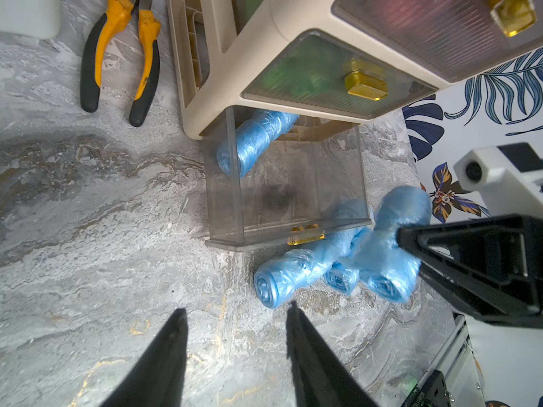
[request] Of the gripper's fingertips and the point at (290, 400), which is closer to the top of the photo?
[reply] the gripper's fingertips
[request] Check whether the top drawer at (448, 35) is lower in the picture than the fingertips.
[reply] no
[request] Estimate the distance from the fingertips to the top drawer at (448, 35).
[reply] 7.1 inches
